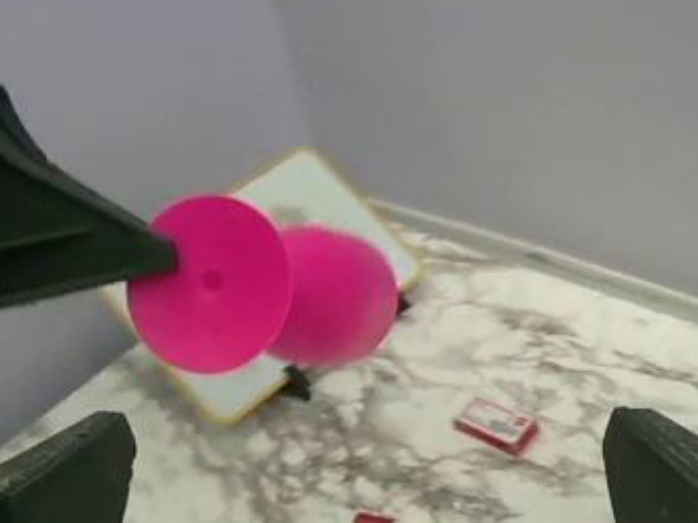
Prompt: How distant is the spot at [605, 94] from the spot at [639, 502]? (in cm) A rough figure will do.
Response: 72 cm

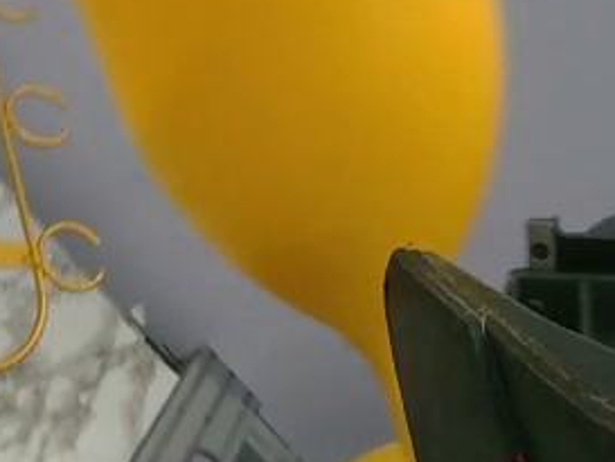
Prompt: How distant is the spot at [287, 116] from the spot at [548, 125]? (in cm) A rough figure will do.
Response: 60 cm

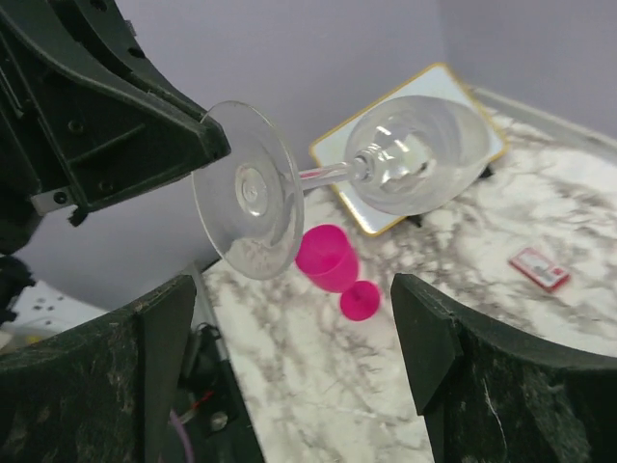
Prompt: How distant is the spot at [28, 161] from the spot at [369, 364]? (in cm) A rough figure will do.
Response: 51 cm

